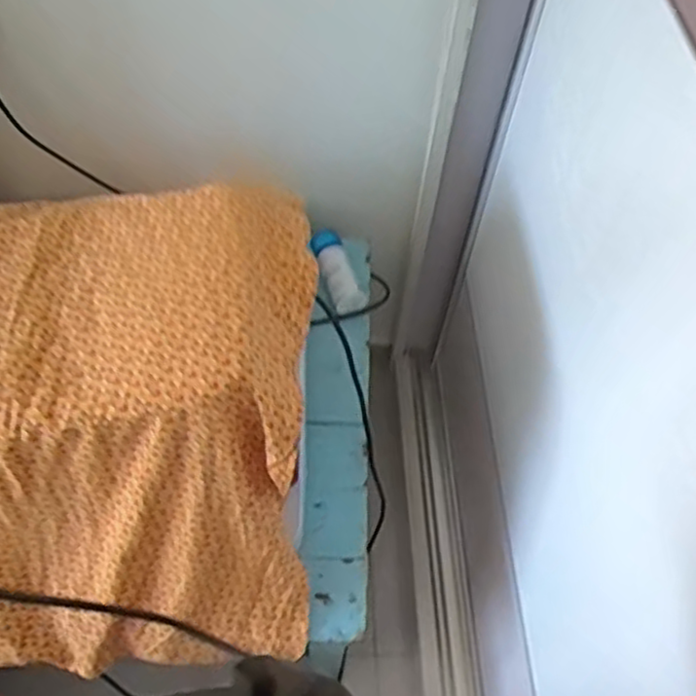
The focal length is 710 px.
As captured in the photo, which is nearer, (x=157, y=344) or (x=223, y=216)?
(x=157, y=344)

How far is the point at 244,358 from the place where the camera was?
621 mm

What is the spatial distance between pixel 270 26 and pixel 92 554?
113.2 centimetres

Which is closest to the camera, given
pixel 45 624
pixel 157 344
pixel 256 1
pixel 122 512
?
pixel 157 344

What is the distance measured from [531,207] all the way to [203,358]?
1.407ft

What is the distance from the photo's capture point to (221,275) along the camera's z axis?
661mm

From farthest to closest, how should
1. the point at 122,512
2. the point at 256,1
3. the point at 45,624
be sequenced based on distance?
the point at 256,1, the point at 45,624, the point at 122,512

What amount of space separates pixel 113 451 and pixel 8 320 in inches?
6.70

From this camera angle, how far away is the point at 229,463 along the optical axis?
0.652 metres

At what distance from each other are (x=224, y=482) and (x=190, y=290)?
18.2cm

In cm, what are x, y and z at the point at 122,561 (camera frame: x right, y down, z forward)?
(-22.7, 21.4, 72.0)

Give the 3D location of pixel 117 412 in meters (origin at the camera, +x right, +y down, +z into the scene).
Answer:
(-0.201, 0.056, 0.618)

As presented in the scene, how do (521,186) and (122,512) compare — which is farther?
(521,186)

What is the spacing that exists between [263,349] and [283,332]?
0.045 metres

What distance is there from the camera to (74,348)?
2.199ft

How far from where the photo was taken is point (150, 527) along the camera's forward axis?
0.701 meters

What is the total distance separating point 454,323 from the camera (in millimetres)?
1238

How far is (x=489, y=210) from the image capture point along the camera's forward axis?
99.7 cm

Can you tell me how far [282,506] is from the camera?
0.772 meters

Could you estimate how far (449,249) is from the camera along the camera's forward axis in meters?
1.135

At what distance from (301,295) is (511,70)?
38.3 cm

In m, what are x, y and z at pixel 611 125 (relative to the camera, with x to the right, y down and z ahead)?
(0.225, -0.190, 0.600)

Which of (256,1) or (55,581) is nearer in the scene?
(55,581)
